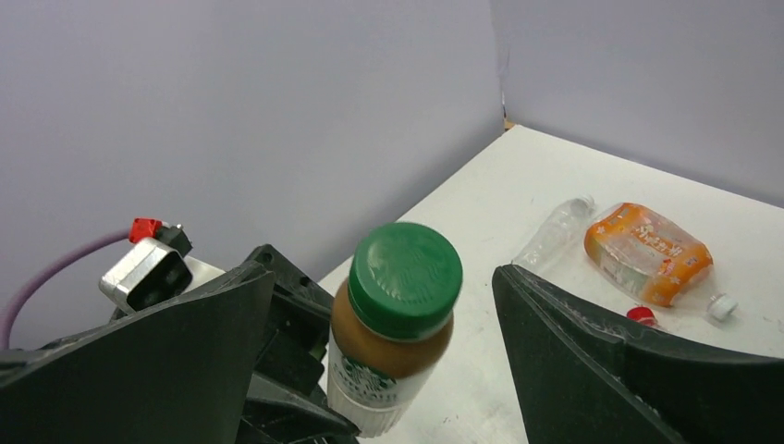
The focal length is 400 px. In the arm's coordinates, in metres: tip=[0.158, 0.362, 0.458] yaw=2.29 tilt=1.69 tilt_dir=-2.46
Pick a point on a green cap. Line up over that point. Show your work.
Green cap: pixel (407, 267)
Going straight down, the gripper lands at: (381, 270)
Error right in the picture ~ 0.012 m
Error up in the picture ~ -0.006 m
Picture right, in the arm's axes = (cos(yaw), sin(yaw)) = (cos(2.29), sin(2.29)) = (-0.659, 0.752)
Picture up, in the arm's axes = (-sin(yaw), cos(yaw)) = (-0.752, -0.659)
Move = error right * picture right + error up * picture up = 0.012 * (-0.659, 0.752) + (-0.006) * (-0.752, -0.659) = (-0.003, 0.013) m
Target = tip + move = (0.158, 0.362) + (-0.003, 0.013) = (0.155, 0.375) m
Distance to move = sqrt((-0.003)**2 + 0.013**2) = 0.013 m
Lined up already (within 0.02 m)? 0.013 < 0.02, so yes
